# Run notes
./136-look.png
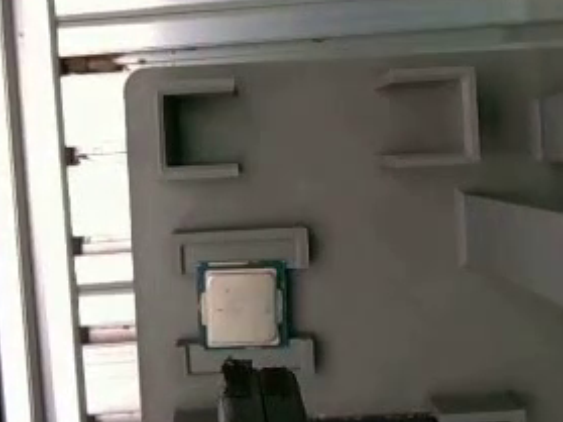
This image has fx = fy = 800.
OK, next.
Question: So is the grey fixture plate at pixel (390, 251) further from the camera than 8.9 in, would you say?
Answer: yes

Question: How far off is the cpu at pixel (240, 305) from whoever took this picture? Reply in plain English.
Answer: The camera sees the cpu at pixel (240, 305) at a depth of 13.4 in.

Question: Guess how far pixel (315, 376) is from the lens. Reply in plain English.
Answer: Pixel (315, 376) appears at a camera distance of 14.1 in.

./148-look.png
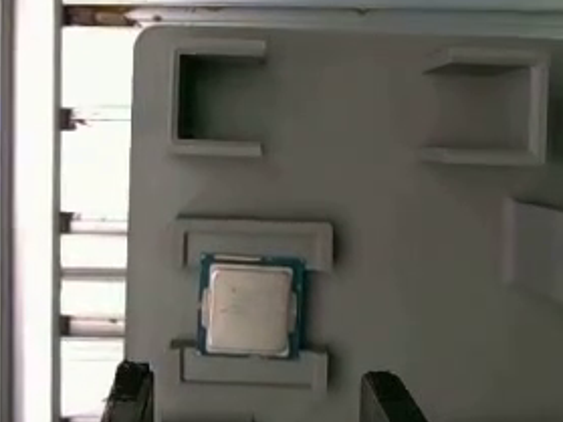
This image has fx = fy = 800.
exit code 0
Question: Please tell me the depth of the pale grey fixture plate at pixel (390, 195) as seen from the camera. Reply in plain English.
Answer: The camera is separated from the pale grey fixture plate at pixel (390, 195) by 12.0 in.

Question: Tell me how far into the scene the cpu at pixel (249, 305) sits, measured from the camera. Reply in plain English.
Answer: As far as I can tell, the cpu at pixel (249, 305) is 11.5 in from the camera.

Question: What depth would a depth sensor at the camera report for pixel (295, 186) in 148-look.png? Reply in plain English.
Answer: The camera is separated from pixel (295, 186) in 148-look.png by 11.9 in.

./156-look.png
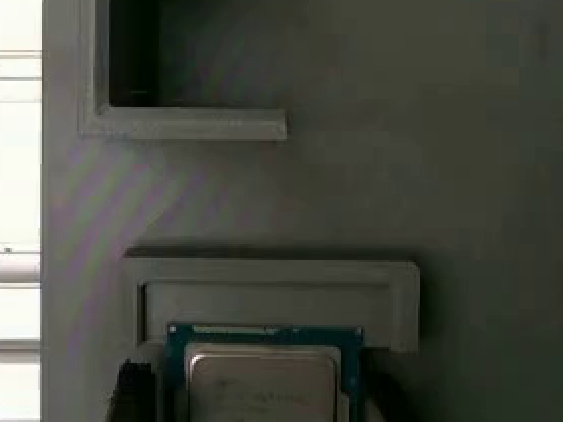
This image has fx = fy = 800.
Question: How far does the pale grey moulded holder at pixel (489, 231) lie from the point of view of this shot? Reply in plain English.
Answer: The pale grey moulded holder at pixel (489, 231) has a depth from the camera of 6.6 in.

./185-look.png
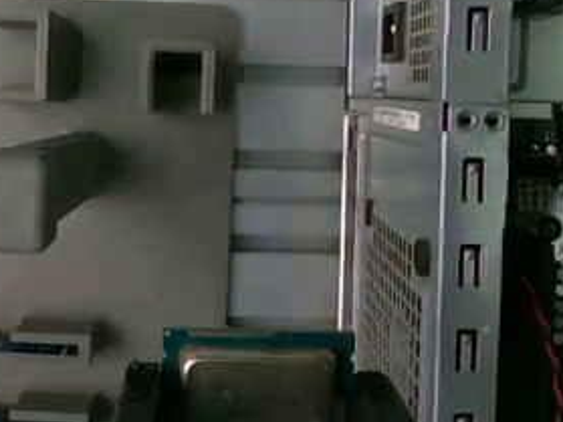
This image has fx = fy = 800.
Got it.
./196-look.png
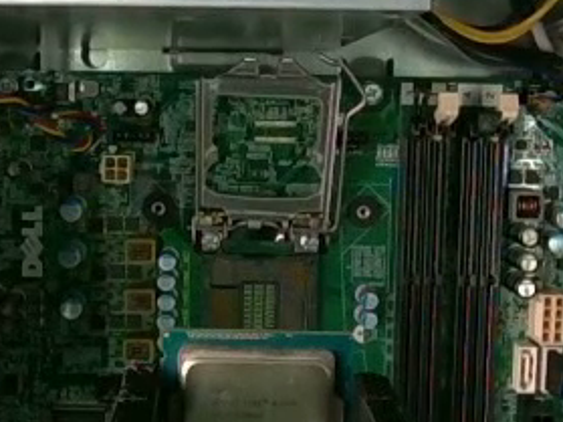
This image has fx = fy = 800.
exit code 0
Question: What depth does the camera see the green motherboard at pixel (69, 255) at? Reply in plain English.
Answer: In this image, the depth of the green motherboard at pixel (69, 255) is roughly 11.2 in.

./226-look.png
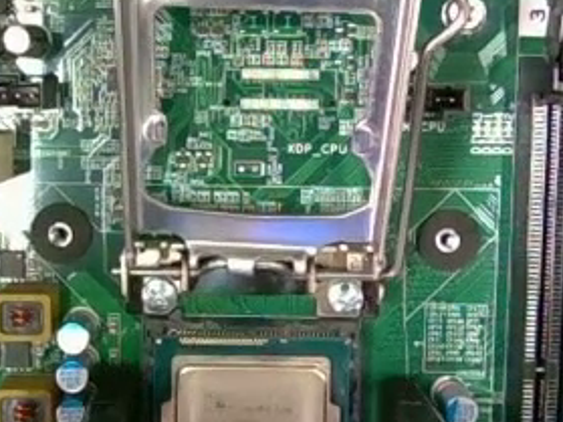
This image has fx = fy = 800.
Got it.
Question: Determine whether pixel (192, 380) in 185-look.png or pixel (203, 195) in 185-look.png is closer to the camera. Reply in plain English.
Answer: Checking pixel (192, 380) in 185-look.png against pixel (203, 195) in 185-look.png, the one with less depth is pixel (192, 380) in 185-look.png.

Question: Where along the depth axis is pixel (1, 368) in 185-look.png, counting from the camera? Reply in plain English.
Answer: Pixel (1, 368) in 185-look.png sits 14.8 in from the camera.

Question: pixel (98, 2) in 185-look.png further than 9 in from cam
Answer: yes

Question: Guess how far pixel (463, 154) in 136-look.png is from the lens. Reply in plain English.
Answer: Along the camera's viewing axis, pixel (463, 154) in 136-look.png is 12.4 in out.

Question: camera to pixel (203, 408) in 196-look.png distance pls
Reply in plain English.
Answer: The distance from the camera to pixel (203, 408) in 196-look.png is 6.3 in.

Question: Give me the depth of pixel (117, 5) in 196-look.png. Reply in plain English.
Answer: The distance between the lens and pixel (117, 5) in 196-look.png is 5.7 in.

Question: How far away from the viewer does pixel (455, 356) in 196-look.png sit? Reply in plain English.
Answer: As far as I can tell, pixel (455, 356) in 196-look.png is 11.9 in from the camera.

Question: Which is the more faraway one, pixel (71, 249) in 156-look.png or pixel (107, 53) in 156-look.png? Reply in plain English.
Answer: Between pixel (71, 249) in 156-look.png and pixel (107, 53) in 156-look.png, the one lying at greater depth is pixel (71, 249) in 156-look.png.

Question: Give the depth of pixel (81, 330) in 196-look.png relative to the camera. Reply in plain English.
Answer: The range from the camera to pixel (81, 330) in 196-look.png is 11.7 in.

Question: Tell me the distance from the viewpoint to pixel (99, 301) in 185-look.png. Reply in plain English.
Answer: As far as I can tell, pixel (99, 301) in 185-look.png is 14.7 in from the camera.

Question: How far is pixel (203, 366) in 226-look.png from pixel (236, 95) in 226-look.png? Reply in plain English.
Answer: Taking depth into account, pixel (203, 366) in 226-look.png and pixel (236, 95) in 226-look.png are 2.0 in apart.

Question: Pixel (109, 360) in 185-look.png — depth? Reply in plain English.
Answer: The z-distance from the camera to pixel (109, 360) in 185-look.png is 14.9 in.

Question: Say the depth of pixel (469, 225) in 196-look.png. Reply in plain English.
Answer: Pixel (469, 225) in 196-look.png has a depth from the camera of 11.6 in.

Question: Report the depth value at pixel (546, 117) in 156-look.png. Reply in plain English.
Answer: Relative to the camera, pixel (546, 117) in 156-look.png sits at a depth of 6.5 in.

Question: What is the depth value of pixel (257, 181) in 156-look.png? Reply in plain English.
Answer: Looking through the camera, pixel (257, 181) in 156-look.png is about 6.5 in away.

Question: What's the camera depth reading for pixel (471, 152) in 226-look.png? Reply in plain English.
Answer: Seen from the camera, pixel (471, 152) in 226-look.png lies at a depth of 6.1 in.

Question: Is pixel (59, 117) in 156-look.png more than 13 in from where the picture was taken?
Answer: no

